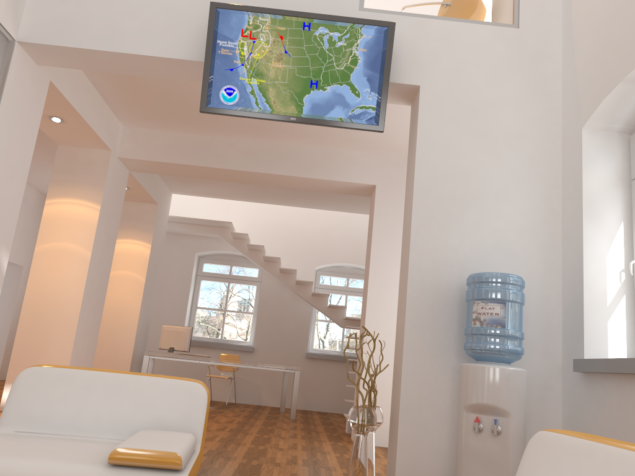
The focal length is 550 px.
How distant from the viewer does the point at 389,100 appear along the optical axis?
4574 mm

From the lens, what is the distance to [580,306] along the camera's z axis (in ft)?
12.1

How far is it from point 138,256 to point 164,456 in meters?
6.78

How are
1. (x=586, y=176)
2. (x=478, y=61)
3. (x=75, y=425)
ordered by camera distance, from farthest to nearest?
(x=478, y=61) > (x=586, y=176) > (x=75, y=425)

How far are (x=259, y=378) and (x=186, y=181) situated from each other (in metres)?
3.81

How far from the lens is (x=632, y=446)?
149cm

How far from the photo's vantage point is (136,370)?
8.37 meters

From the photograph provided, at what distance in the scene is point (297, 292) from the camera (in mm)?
9641

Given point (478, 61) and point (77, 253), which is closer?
point (478, 61)

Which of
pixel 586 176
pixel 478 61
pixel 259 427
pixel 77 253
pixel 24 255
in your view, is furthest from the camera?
pixel 24 255

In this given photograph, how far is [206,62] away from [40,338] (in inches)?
146

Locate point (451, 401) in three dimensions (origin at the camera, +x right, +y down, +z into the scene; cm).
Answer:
(92, 112, 377)

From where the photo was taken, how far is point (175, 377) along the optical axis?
2721 mm

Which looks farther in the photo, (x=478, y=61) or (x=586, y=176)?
(x=478, y=61)

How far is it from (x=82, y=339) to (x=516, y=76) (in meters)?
5.19

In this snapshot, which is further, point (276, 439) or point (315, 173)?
point (315, 173)

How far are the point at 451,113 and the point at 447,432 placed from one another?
2347 mm

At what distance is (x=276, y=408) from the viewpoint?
9.50 m

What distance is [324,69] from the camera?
4.11 meters

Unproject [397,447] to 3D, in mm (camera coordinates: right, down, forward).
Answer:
(535, 1404, 3690)

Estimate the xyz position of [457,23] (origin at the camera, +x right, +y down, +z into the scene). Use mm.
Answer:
(1127, -1726, 4431)

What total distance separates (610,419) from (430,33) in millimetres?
3062

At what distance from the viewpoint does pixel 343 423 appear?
27.0 ft
